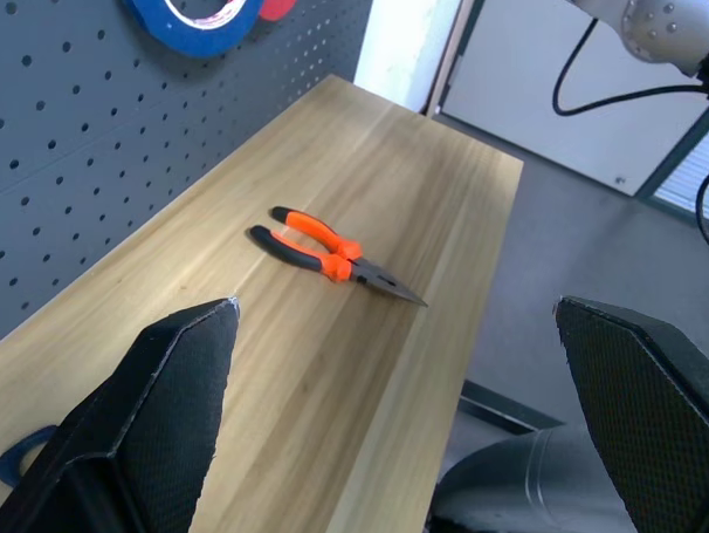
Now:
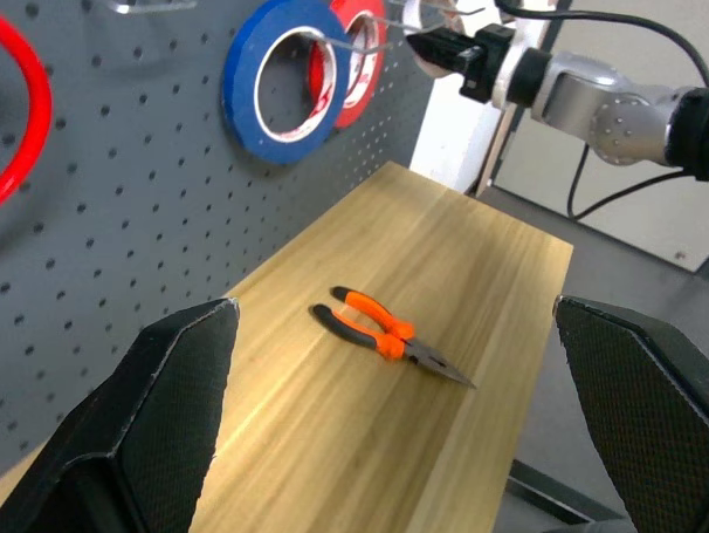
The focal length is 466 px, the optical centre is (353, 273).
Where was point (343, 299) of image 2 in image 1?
[283, 220]
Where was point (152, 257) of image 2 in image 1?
[46, 170]
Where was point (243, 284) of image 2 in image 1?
[171, 207]
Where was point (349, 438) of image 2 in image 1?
[295, 364]
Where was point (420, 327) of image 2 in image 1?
[368, 246]
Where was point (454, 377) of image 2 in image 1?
[405, 296]
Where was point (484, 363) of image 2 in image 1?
[436, 281]
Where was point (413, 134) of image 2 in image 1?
[356, 44]
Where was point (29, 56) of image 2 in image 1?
out of view
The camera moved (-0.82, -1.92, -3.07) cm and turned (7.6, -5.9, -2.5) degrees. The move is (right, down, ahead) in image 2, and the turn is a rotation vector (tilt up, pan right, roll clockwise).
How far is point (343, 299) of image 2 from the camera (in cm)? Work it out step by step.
Match in image 1: (283, 220)
Lens distortion: small
With the camera's turn undone = (283, 220) rotated by (-7.6, 5.9, 2.5) degrees = (333, 280)
Disparity in y = 280 - 299 = -19 px
Pixels from centre = 280 - 273 = 7 px
Depth = (focal length × move down - pixels from centre × move ahead) / disparity = (466 × (-1.92) - 7 × (-3.07)) / (-19) = (-894.72 - (-21.49)) / (-19) = -873.23 / (-19) = 46.0 cm
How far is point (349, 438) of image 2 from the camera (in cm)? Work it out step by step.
Match in image 1: (295, 364)
Lens distortion: small
With the camera's turn undone = (295, 364) rotated by (-7.6, 5.9, 2.5) degrees = (337, 428)
Disparity in x = 337 - 349 = -12 px
Pixels from centre = 337 - 353 = -16 px
Depth = (focal length × move right - pixels from centre × move ahead) / disparity = (466 × (-0.82) - (-16) × (-3.07)) / (-12) = (-382.12 - 49.12) / (-12) = -431.24 / (-12) = 35.9 cm
